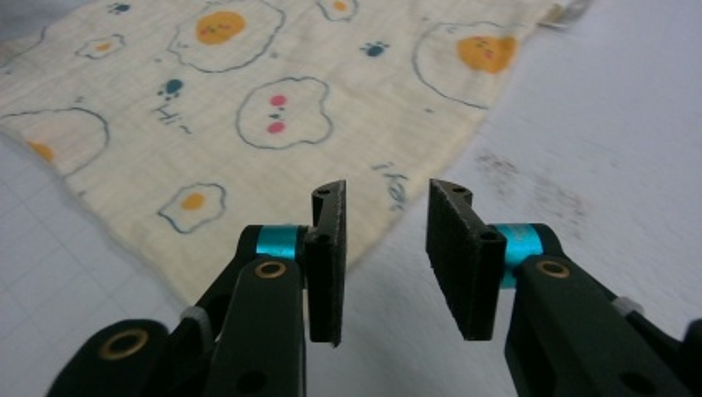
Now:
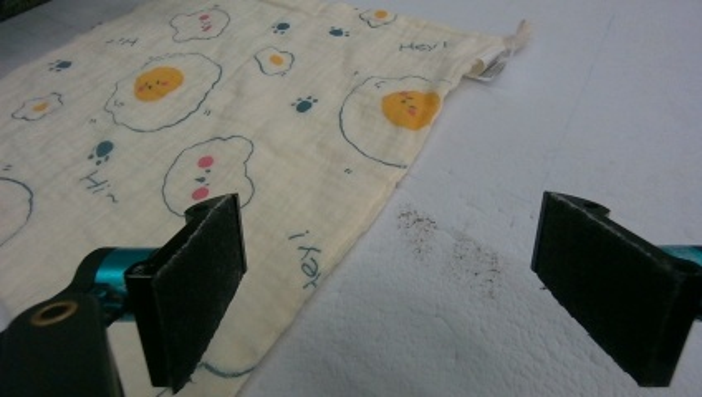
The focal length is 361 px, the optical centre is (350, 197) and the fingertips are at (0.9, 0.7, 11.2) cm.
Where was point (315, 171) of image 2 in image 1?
[394, 110]
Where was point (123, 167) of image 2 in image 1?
[193, 103]
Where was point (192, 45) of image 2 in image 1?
out of view
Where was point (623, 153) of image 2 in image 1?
out of view
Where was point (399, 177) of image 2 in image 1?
[480, 119]
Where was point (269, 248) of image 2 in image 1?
[354, 176]
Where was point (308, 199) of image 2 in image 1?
[389, 135]
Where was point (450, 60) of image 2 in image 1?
[524, 6]
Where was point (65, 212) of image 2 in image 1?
[140, 139]
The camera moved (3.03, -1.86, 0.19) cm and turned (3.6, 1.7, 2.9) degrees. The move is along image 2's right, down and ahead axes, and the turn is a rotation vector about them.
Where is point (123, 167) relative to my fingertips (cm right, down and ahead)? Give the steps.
Match in image 1: (193, 103)
Lens distortion: small
Corrected for the turn = (193, 103) rotated by (-3.6, -1.7, -2.9) degrees = (178, 134)
Disparity in x = 178 - 123 = 55 px
Pixels from centre = 178 - 350 = -172 px
Depth = (focal length · move right - pixels from centre · move ahead) / disparity = (361 · 3.03 - (-172) · 0.19) / 55 = (1093.83 - (-32.68)) / 55 = 1126.51 / 55 = 20.5 cm
Right of the camera ≈ -13.1 cm
Down from the camera ≈ -1.7 cm
Offset = (right, down, depth) - fingertips = (-13.1, -1.7, 20.5) - (0.9, 0.7, 11.2) = (-14.0, -2.4, 9.3) cm
Between the fingers? no
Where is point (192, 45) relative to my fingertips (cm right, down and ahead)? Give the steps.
Match in image 1: out of view, so can't triangulate
Depth ≈ 27.4 cm
Right of the camera ≈ -12.1 cm
Down from the camera ≈ -11.7 cm
Offset = (right, down, depth) - fingertips = (-12.1, -11.7, 27.4) - (0.9, 0.7, 11.2) = (-13.0, -12.4, 16.2) cm
Between the fingers? no
